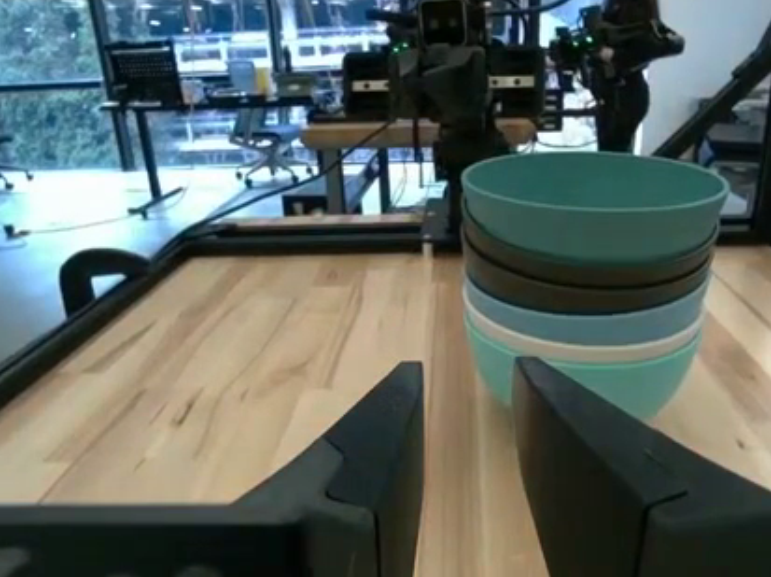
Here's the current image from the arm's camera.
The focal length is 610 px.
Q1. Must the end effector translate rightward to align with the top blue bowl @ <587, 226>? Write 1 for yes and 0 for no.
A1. 1

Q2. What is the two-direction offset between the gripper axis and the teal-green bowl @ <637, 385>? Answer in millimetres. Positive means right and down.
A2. +114, +112

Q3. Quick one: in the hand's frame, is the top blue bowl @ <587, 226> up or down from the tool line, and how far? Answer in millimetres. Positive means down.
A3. +21

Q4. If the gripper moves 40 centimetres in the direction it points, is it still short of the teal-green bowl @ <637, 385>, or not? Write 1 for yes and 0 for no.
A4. 0

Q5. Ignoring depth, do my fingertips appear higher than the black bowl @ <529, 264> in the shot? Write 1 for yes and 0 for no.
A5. 0

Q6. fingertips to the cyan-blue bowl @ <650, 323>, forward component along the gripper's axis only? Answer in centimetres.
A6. 20

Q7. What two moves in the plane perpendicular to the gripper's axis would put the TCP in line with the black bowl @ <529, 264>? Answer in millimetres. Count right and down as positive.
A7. +52, +46

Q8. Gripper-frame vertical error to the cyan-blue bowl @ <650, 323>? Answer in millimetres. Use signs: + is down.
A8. +75

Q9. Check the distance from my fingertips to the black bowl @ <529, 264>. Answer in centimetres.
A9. 22

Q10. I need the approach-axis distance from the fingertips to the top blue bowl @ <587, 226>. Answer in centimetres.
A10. 19

